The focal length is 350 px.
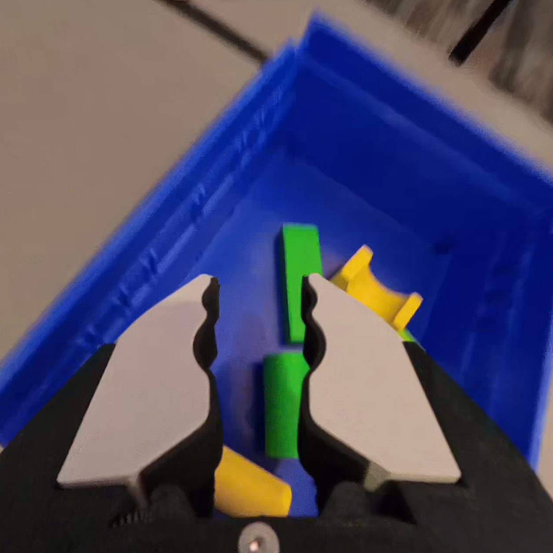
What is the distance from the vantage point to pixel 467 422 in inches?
2.85

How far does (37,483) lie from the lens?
0.190ft

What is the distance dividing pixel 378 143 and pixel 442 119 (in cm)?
4.5

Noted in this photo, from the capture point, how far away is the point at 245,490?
18.5 centimetres

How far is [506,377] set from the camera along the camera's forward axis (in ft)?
0.660

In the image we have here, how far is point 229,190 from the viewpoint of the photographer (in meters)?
0.244

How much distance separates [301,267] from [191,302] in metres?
0.162

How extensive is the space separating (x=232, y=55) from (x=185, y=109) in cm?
8.5

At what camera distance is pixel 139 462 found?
2.44 inches

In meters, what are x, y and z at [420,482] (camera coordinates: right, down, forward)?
(0.025, 0.037, 0.061)

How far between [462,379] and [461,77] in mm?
383

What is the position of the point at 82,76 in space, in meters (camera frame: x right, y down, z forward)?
(-0.160, -0.162, 0.294)

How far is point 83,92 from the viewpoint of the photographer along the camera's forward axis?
11.37 inches

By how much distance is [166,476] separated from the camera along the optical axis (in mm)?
63

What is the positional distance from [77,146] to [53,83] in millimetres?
61

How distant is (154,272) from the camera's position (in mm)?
190

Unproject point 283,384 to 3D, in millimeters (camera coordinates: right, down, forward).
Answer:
(3, 66, 209)

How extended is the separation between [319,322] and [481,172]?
0.223 m
